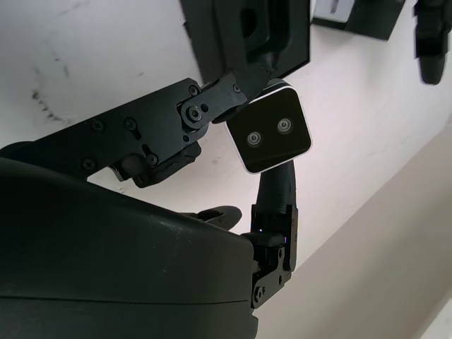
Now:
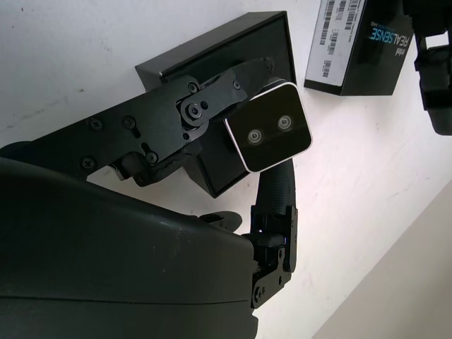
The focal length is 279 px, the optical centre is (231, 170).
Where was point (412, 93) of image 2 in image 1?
[403, 49]
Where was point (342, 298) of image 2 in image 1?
[318, 242]
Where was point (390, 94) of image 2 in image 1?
[386, 39]
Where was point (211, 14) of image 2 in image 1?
out of view
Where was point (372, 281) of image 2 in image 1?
[346, 229]
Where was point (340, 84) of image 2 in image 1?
[345, 20]
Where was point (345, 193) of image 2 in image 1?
[333, 139]
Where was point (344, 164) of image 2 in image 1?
[336, 109]
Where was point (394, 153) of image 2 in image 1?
[380, 107]
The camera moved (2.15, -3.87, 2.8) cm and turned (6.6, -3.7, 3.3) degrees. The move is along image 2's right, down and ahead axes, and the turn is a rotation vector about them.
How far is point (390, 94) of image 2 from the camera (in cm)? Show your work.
In image 1: (386, 39)
Lens distortion: small
Corrected for the turn = (386, 39) rotated by (-6.6, 3.7, -3.3) degrees = (395, 63)
Shift in y = 63 - 94 = -31 px
Pixels from centre = 63 - 170 = -107 px
Depth = (focal length * move down - pixels from centre * move ahead) / shift = (279 * (-3.87) - (-107) * 2.8) / (-31) = (-1079.73 - (-299.6)) / (-31) = -780.13 / (-31) = 25.2 cm
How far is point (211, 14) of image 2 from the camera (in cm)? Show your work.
In image 1: out of view, so can't triangulate
Depth ~ 16.5 cm
